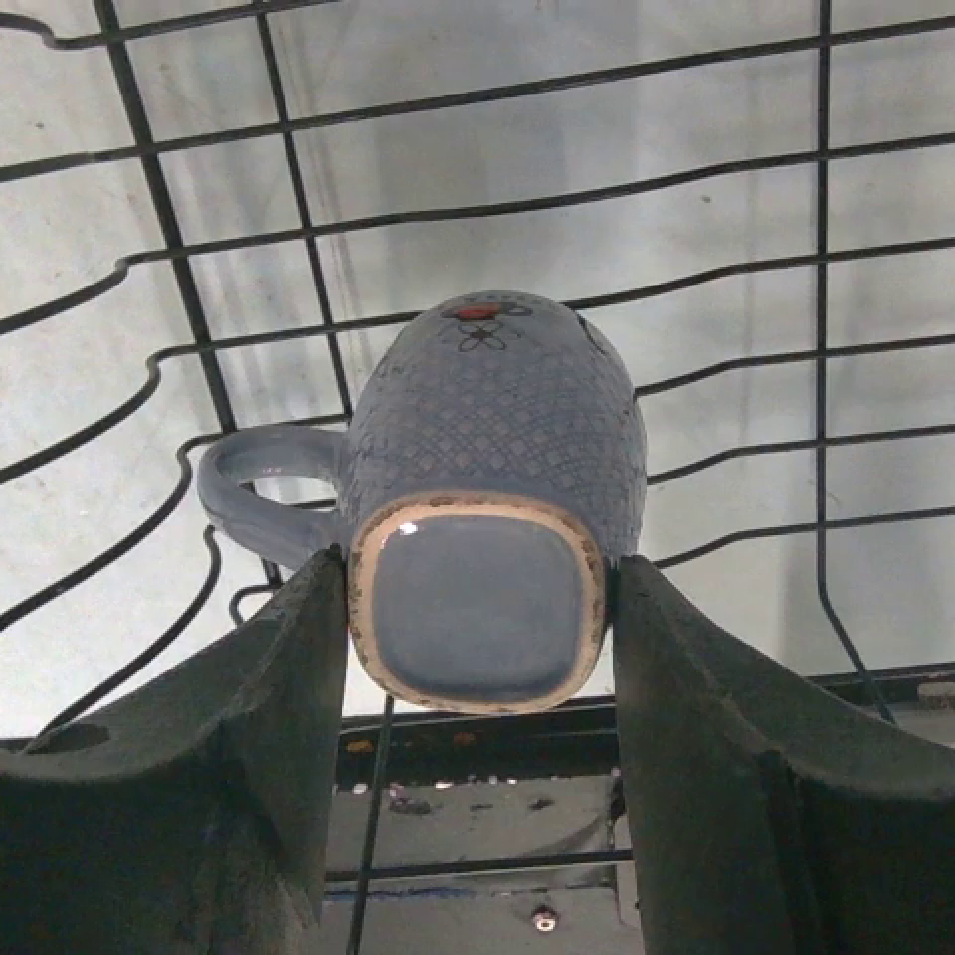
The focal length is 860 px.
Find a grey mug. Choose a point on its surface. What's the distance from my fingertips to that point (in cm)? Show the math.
Where the fingertips would meet: at (483, 575), depth ≈ 14.9 cm
Grey mug: at (482, 466), depth ≈ 13.8 cm
Ahead = object depth − fingertip depth = 13.8 − 14.9 = -1.1 cm
Right of the fingertips ≈ 0.0 cm
Down from the fingertips ≈ -1.9 cm
Distance = √(ahead² + right² + down²) = √((-1.1)² + 0.0² + (-1.9)²) = 2.2 cm
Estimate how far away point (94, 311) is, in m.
0.26
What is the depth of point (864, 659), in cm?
30.8
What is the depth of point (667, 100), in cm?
22.7
